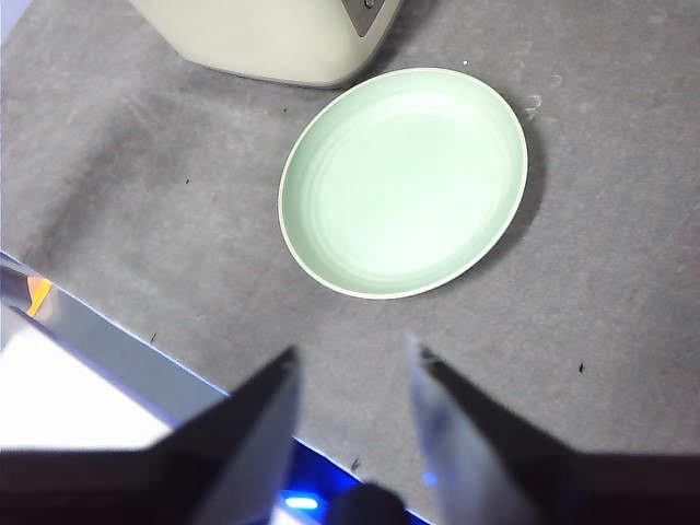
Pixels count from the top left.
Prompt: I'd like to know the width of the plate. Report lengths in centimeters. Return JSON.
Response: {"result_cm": 19.7}

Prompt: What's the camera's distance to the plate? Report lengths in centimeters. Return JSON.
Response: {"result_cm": 39.3}

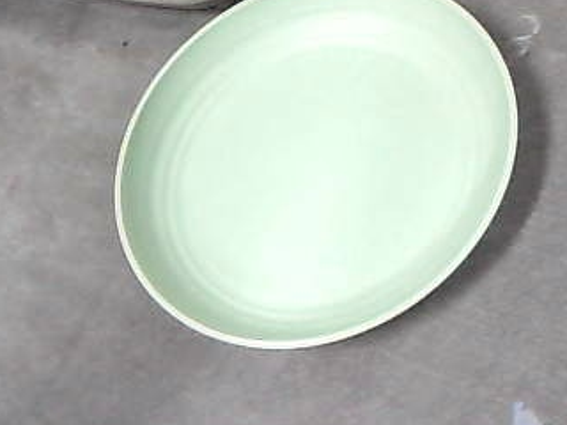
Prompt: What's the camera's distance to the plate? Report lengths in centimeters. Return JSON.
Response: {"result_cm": 39.4}

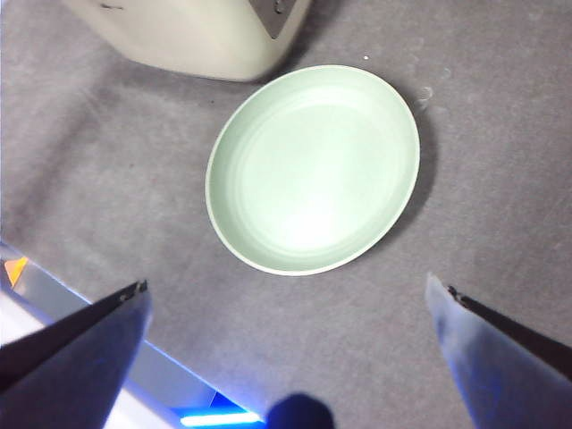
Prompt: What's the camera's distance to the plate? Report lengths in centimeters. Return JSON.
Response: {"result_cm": 36.6}

